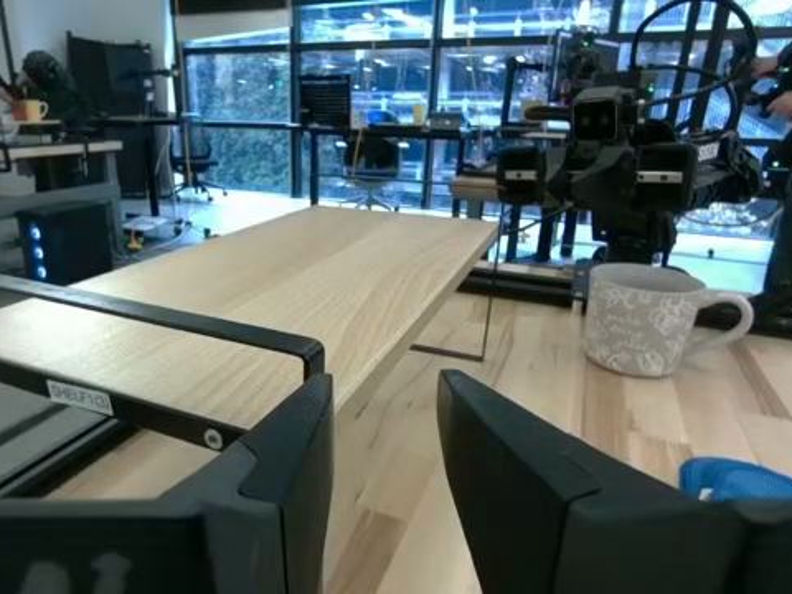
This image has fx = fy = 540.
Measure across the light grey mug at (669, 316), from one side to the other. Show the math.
Actual size ~ 10.7 cm
Opposite edges: (663, 375), (675, 270)
Size in the image = sqrt((675 - 663)**2 + (375 - 270)**2) = 106 px
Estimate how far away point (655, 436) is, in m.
0.436
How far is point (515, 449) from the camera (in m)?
0.071
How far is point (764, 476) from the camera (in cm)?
36.8
